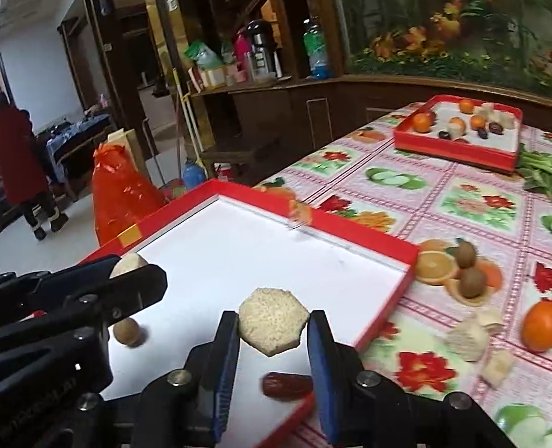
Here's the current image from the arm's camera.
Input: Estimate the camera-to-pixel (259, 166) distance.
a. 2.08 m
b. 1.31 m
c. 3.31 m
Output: b.
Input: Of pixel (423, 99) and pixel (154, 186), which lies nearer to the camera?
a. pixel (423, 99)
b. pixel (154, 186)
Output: b.
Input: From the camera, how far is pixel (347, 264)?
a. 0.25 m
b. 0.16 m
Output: a.
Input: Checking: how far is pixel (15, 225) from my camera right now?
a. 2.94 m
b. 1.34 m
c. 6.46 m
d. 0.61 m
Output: a.
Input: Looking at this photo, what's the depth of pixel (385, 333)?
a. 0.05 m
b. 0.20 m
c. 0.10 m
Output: b.
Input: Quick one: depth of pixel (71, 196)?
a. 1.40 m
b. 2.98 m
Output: b.
